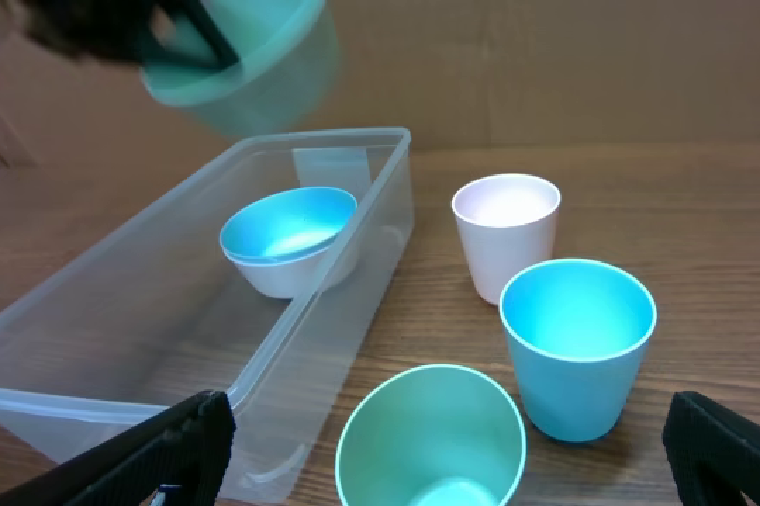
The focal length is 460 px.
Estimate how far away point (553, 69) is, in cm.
54.7
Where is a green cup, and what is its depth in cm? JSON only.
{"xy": [432, 450], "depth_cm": 23.0}
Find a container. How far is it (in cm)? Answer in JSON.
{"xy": [147, 328], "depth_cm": 34.8}
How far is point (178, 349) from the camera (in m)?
0.37
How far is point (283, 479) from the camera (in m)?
0.25
